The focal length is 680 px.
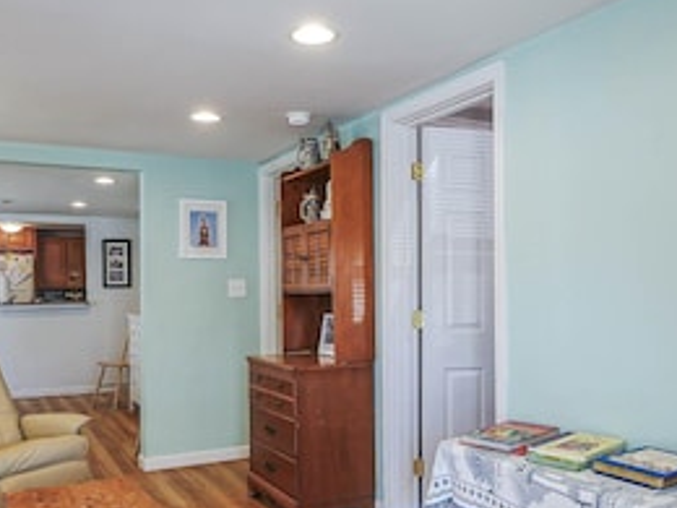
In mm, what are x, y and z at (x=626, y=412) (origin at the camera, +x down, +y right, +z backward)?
(522, 941, -2188)

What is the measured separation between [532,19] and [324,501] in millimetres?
2433

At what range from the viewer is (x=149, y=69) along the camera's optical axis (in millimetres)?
2922

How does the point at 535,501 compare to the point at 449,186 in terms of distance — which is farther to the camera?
the point at 449,186

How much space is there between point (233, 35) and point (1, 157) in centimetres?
248

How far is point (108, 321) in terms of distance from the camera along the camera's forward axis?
8.34 meters

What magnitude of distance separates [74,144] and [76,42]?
1.95m

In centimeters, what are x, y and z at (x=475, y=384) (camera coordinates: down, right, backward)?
(70, 73, -358)

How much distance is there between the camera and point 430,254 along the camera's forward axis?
3.45 metres

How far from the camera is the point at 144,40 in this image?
2.59 m

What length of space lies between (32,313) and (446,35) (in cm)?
688

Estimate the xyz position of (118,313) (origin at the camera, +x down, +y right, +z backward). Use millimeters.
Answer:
(752, -2680, -8409)

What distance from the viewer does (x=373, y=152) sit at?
11.9ft

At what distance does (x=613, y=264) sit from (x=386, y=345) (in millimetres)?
1441

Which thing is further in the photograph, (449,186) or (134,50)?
(449,186)

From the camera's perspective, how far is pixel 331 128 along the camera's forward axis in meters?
3.83

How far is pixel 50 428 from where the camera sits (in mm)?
3708

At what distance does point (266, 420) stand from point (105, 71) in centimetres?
196

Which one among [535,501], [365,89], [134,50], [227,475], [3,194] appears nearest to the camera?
[535,501]

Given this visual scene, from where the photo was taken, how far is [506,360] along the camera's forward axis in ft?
8.83

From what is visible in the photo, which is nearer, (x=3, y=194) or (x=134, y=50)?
(x=134, y=50)

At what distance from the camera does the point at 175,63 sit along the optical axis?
9.38ft

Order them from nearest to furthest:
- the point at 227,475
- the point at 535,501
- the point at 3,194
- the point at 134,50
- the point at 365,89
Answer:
the point at 535,501, the point at 134,50, the point at 365,89, the point at 227,475, the point at 3,194
